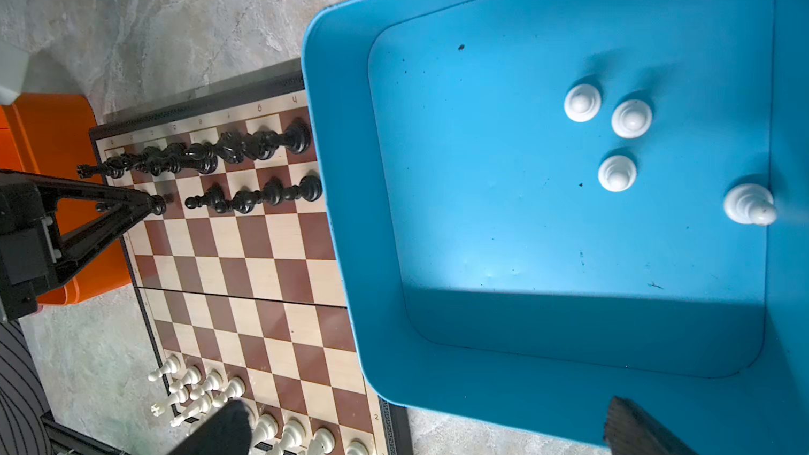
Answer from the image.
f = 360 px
[INFO] L/R of the blue tray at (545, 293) w.r.t. gripper: right
[INFO] the board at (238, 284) ahead of fingertips along the approach axis: 17.3 cm
[INFO] gripper lateral delta to the board: left 14.6 cm
[INFO] fingers to the blue tray forward along the tool axis: 9.7 cm
